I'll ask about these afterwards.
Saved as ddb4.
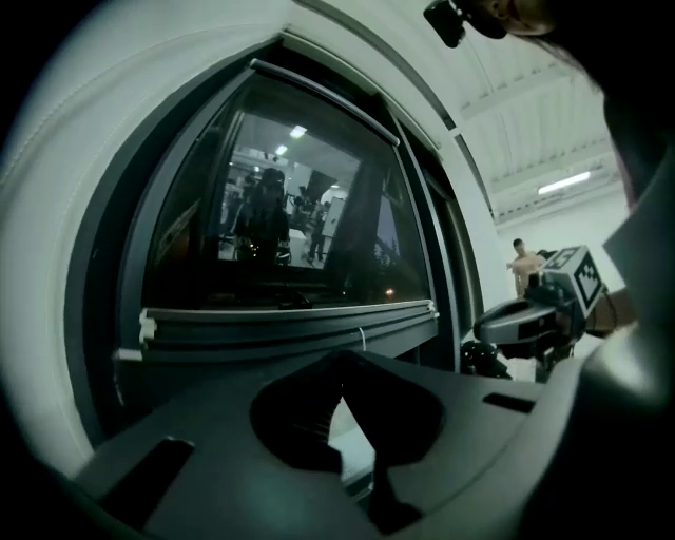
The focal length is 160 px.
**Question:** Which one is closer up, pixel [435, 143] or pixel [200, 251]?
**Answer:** pixel [200, 251]

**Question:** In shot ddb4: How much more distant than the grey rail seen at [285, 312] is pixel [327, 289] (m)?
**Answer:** 0.063

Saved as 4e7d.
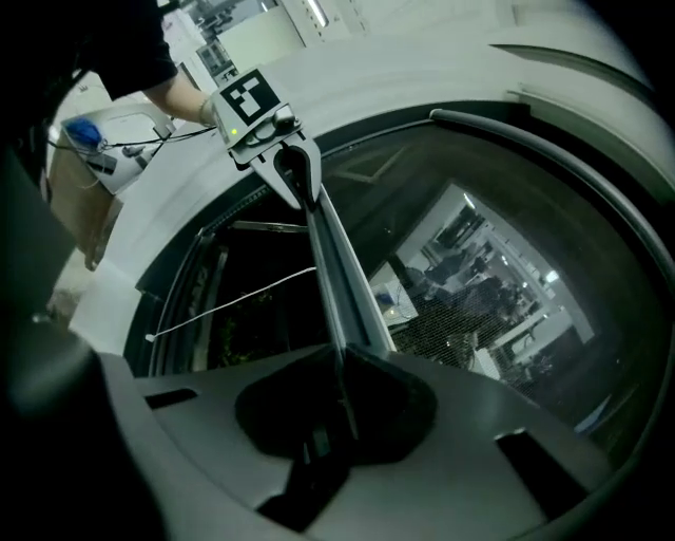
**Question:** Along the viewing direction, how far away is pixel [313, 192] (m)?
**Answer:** 0.216

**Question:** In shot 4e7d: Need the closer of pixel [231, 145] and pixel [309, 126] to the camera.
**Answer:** pixel [231, 145]

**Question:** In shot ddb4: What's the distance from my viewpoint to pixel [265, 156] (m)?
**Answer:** 0.262

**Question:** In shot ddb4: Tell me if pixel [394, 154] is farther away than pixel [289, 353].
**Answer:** Yes

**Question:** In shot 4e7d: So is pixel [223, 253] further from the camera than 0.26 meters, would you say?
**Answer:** Yes

